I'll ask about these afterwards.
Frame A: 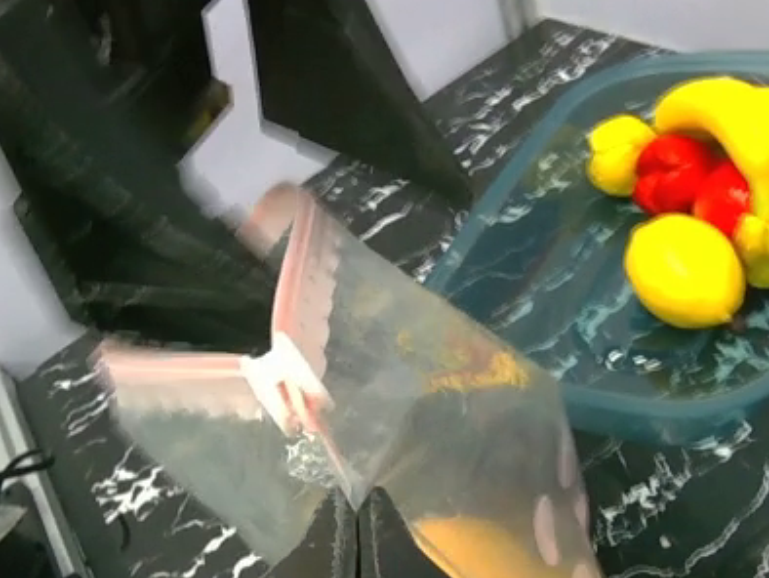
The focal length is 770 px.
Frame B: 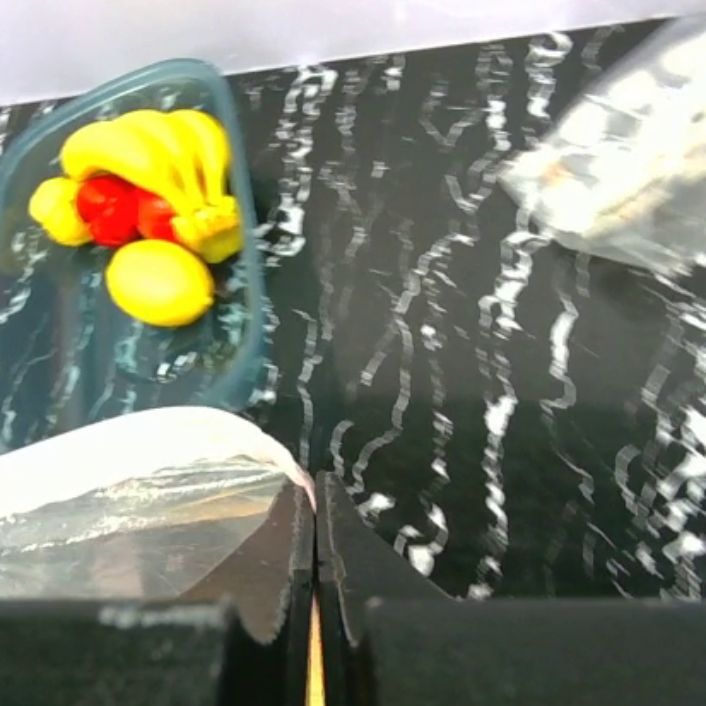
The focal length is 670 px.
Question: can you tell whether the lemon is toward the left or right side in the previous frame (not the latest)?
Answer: right

